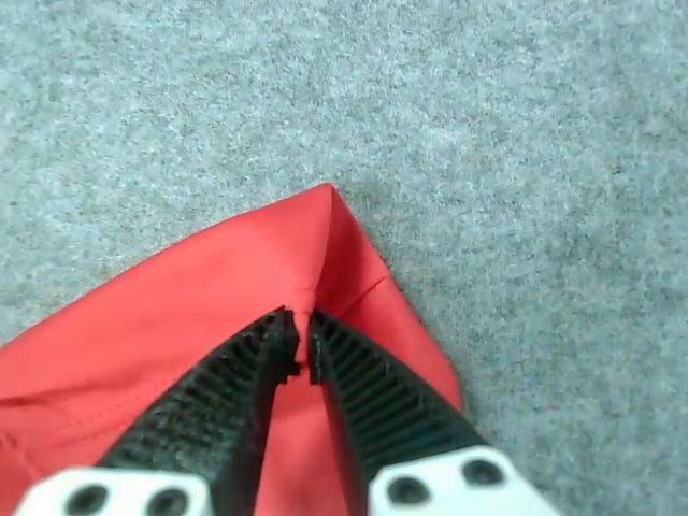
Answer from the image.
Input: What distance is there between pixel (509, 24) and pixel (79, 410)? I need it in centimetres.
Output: 18.5 centimetres.
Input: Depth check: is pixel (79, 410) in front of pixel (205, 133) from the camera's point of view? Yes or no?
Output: Yes.
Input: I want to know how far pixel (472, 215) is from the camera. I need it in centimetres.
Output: 15.8 centimetres.
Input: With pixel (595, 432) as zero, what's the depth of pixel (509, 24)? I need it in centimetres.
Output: 2.3 centimetres.
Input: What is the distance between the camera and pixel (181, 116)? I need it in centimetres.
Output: 17.4 centimetres.
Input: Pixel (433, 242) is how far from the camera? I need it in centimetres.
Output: 15.7 centimetres.
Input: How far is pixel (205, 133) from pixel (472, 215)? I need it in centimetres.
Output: 9.6 centimetres.
